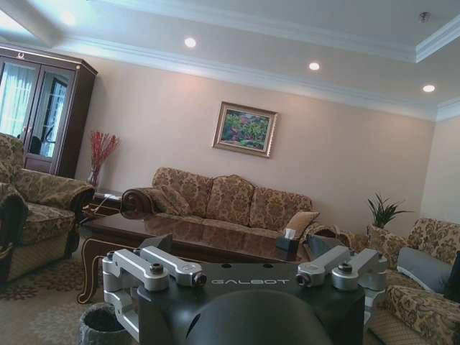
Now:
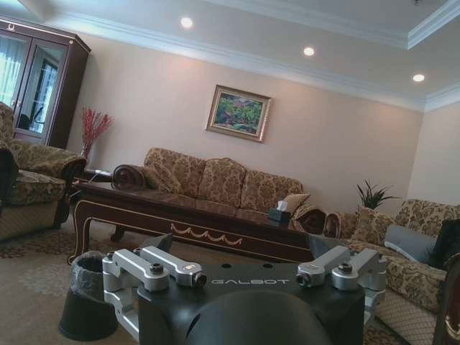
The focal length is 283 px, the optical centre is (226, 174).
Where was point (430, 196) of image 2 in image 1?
[445, 210]
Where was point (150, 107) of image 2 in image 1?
[157, 126]
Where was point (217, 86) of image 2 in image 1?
[223, 103]
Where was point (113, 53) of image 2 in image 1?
[120, 74]
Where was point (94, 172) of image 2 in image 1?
[103, 197]
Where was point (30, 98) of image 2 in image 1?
[40, 122]
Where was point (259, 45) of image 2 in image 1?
[264, 61]
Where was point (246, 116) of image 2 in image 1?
[252, 131]
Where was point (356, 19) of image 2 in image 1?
[361, 35]
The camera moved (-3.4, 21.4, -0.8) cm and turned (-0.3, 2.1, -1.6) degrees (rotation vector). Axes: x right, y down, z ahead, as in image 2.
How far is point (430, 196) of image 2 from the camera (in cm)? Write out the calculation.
In image 1: (445, 210)
Lens distortion: small
Corrected for the turn = (445, 210) rotated by (0.3, -2.1, 1.6) degrees = (428, 213)
Parallax in y = 213 - 196 = 17 px
Pixels from centre = 213 - 174 = 39 px
Depth = (focal length × move down - pixels from centre × move ahead) / parallax = (283 × 21.4 - 39 × (-0.8)) / 17 = (6056.2 - (-31.2)) / 17 = 6087.4 / 17 = 358.1 cm
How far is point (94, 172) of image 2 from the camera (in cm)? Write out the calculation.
In image 1: (103, 197)
Lens distortion: small
Corrected for the turn = (103, 197) rotated by (0.3, -2.1, 1.6) degrees = (90, 192)
Parallax in y = 192 - 172 = 20 px
Pixels from centre = 192 - 174 = 18 px
Depth = (focal length × move down - pixels from centre × move ahead) / parallax = (283 × 21.4 - 18 × (-0.8)) / 20 = (6056.2 - (-14.4)) / 20 = 6070.6 / 20 = 303.5 cm
